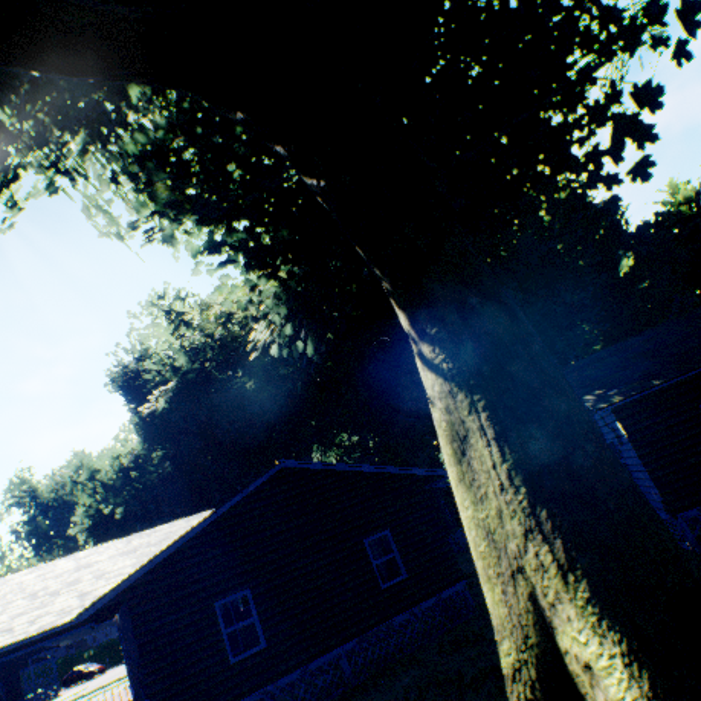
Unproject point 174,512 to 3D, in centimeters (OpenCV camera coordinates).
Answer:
(-1093, 1011, 2940)

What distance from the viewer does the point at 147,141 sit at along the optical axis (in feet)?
54.1

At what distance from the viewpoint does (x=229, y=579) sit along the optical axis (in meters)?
13.5

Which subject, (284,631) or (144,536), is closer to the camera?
(284,631)

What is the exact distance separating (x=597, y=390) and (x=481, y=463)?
9.22 metres

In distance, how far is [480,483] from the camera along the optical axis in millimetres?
8060

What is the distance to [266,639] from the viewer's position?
43.0 feet

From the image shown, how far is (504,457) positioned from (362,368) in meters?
17.5

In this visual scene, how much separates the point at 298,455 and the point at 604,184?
28444 millimetres

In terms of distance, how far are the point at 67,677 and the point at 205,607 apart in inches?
2150

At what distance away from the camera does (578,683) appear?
21.2 feet

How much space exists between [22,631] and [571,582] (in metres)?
12.1

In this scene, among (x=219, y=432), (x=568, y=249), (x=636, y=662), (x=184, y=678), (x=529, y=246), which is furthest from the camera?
(x=219, y=432)

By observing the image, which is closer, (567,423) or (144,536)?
(567,423)

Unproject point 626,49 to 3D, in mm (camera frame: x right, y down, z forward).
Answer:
(8948, -9713, 16785)

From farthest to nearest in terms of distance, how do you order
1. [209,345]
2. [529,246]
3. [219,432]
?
[209,345], [219,432], [529,246]

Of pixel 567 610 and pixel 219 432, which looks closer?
pixel 567 610

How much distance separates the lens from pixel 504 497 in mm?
7467

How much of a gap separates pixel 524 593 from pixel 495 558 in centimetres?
68

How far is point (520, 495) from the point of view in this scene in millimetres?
7219

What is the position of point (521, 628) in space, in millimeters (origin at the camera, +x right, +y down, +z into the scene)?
(2555, 4195, 7230)

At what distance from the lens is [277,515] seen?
1489 centimetres

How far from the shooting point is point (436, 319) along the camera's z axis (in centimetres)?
854
